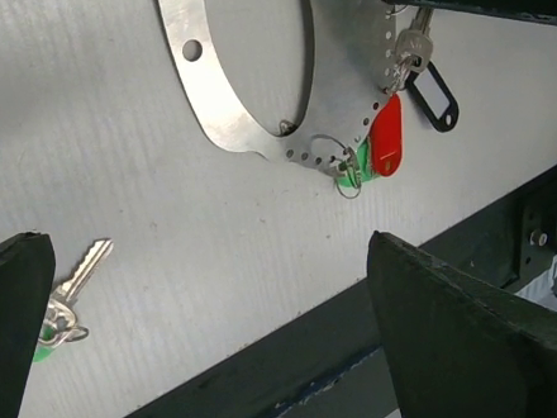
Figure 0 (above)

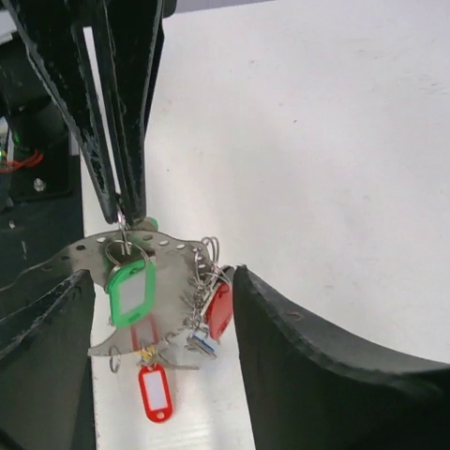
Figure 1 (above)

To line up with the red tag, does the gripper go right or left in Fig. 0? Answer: Right
